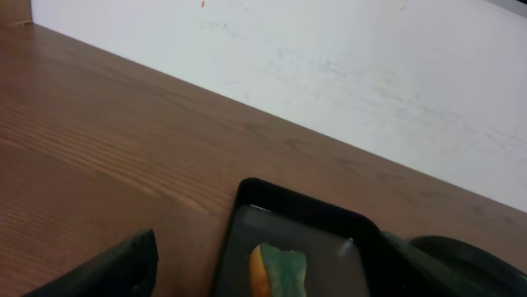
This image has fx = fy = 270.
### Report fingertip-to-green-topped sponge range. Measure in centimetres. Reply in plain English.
Looks like 16.8 cm.

